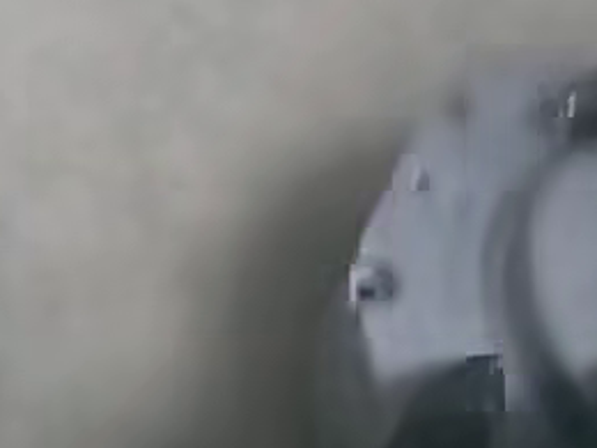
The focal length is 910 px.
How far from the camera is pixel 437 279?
0.103 meters

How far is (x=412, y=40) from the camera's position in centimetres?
15.0

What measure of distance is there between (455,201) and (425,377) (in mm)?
23

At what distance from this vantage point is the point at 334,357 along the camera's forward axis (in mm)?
104

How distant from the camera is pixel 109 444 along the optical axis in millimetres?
100

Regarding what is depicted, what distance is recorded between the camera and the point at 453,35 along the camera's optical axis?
0.154 meters

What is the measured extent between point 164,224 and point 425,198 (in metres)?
0.033

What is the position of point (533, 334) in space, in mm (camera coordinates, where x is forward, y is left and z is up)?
(98, -26, -12)

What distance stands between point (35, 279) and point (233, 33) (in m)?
0.049

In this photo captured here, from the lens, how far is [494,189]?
10.9 cm

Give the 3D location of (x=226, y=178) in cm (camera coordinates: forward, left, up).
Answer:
(12.3, 0.9, 0.6)

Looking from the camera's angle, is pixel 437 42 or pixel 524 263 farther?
pixel 437 42

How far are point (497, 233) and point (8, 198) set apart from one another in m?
0.058

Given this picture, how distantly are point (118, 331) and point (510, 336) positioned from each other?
45 mm

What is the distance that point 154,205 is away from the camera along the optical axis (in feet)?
0.389

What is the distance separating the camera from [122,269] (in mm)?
112

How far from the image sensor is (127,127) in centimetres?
12.5

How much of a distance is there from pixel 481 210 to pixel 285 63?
4.5 cm

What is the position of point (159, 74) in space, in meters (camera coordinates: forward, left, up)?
(0.131, 0.018, 0.020)
